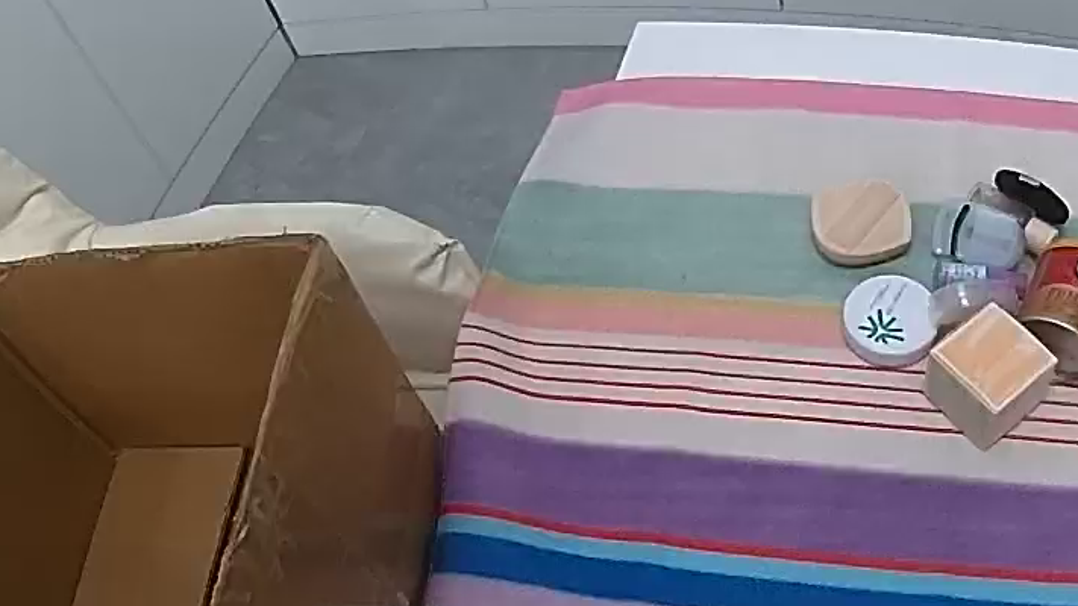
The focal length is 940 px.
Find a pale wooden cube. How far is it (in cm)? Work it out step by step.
Position in the image: (992, 376)
Edge pixels: (946, 334), (1027, 414)
Size in the image = sqrt((1027 - 946)**2 + (414 - 334)**2) = 114 px
Real size ~ 6.1 cm
Distance from the camera = focal length * real size / size in the image = 940 * 6.1 / 114 = 50.3 cm
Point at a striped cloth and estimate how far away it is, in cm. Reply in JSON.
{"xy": [921, 505], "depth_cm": 48.9}
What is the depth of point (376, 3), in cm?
140.6
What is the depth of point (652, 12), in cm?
133.1
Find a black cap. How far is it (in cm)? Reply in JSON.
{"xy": [1033, 196], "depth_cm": 54.1}
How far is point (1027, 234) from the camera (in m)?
0.543
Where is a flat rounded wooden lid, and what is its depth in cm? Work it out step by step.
Position in the image: (860, 228)
Edge pixels: (812, 230), (911, 216)
Size in the image = sqrt((911 - 812)**2 + (230 - 216)**2) = 100 px
Real size ~ 6.4 cm
Distance from the camera = focal length * real size / size in the image = 940 * 6.4 / 100 = 60.2 cm
